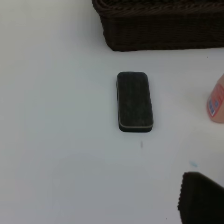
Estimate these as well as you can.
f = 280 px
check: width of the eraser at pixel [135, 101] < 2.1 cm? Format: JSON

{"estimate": false}

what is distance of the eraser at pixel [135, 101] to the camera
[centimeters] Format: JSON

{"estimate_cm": 43.9}

